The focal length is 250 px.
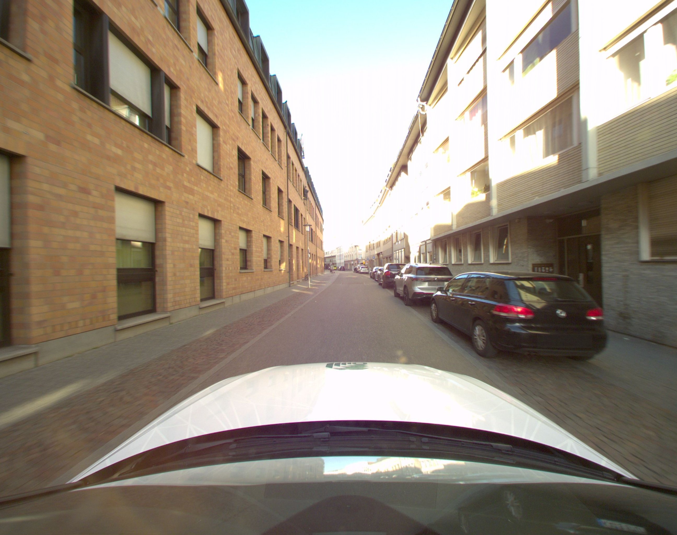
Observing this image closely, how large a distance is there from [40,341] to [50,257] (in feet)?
4.76

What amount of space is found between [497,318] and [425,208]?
618 inches

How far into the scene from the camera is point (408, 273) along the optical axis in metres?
9.90

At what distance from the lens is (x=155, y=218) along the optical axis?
24.0 ft

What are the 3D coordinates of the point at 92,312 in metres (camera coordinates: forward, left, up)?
(5.22, 5.17, -0.95)

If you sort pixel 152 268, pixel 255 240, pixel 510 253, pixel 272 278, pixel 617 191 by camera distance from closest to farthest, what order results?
1. pixel 617 191
2. pixel 152 268
3. pixel 510 253
4. pixel 255 240
5. pixel 272 278

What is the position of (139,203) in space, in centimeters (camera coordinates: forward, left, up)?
(681, 548, 166)

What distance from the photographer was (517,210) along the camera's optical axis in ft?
25.1

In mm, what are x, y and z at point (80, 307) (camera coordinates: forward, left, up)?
(5021, 5207, -809)

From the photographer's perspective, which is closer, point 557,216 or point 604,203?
point 604,203

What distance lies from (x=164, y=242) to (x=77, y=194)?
248cm

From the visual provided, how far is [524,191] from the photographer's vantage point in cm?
772

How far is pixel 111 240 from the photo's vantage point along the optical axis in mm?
5672

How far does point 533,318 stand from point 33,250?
27.1ft

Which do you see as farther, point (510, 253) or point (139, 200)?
point (510, 253)

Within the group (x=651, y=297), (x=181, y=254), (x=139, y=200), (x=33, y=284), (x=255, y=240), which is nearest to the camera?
(x=33, y=284)

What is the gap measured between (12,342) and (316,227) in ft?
137

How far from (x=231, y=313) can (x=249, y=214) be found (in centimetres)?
584

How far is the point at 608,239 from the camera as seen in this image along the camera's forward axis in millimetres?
5704

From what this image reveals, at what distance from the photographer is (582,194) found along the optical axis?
19.2ft

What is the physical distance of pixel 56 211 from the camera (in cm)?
465

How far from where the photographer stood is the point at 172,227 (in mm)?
7558

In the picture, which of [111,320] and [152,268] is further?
[152,268]
